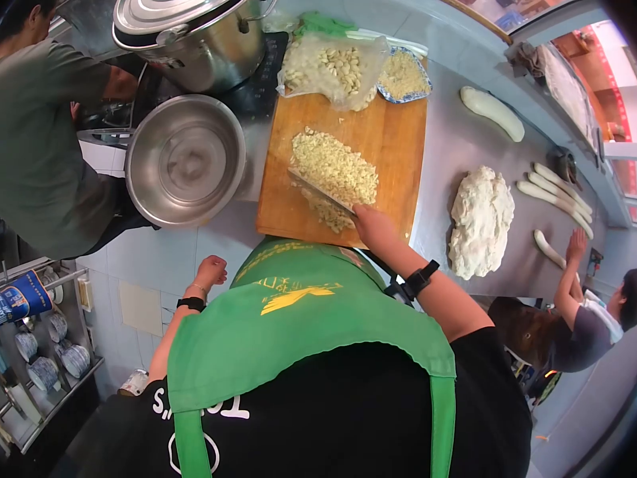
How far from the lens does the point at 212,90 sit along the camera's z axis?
49.5cm

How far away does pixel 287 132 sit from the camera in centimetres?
59.6

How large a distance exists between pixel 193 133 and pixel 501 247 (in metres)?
1.004

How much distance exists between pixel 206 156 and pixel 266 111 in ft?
0.667

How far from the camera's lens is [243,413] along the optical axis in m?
0.133

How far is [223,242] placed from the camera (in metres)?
1.323

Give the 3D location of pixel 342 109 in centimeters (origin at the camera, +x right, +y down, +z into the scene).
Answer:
(6.4, -31.9, 54.5)

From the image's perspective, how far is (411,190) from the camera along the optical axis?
656 mm

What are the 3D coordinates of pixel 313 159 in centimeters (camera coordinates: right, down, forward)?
(-1.2, -20.2, 60.4)

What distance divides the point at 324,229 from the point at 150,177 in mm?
500

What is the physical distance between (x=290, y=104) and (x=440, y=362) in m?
0.644

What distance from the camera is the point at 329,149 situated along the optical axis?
0.600 meters

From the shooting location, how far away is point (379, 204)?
25.78 inches

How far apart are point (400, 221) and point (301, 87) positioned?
451 millimetres

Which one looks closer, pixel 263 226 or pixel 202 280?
pixel 202 280

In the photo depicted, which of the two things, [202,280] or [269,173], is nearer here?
[202,280]

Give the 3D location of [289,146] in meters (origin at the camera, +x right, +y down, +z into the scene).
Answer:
(-0.072, -0.239, 0.601)

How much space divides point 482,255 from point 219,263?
0.792 m

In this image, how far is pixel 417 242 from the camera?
2.405 feet

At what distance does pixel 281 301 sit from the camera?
0.228 metres
